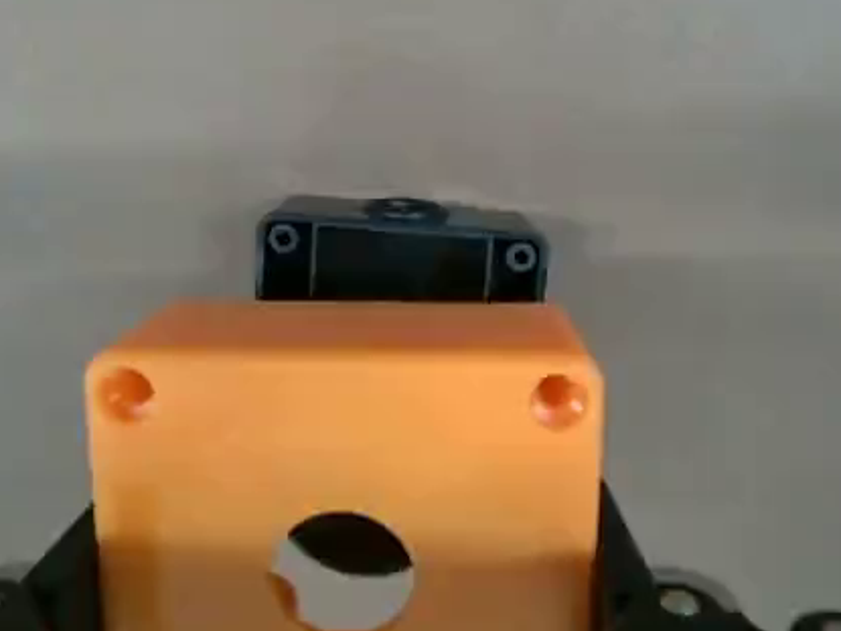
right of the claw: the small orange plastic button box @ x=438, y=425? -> Yes.
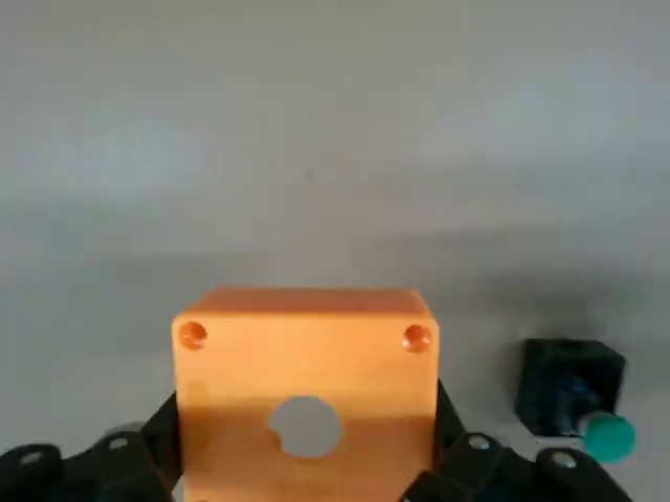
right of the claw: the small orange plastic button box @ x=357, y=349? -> Yes.
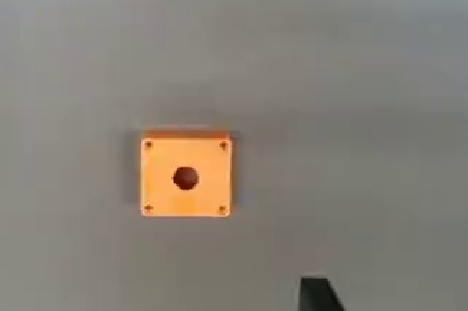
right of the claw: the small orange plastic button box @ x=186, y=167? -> Yes.
